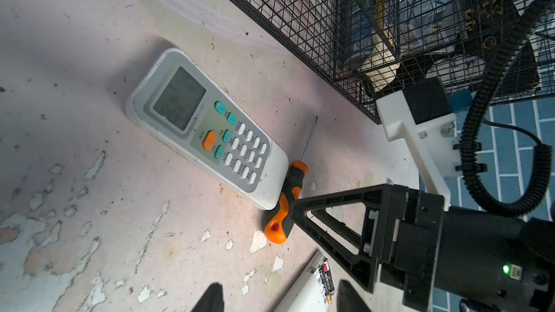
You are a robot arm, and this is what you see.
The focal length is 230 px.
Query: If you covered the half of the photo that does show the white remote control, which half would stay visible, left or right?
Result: right
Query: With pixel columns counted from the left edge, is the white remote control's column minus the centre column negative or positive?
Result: negative
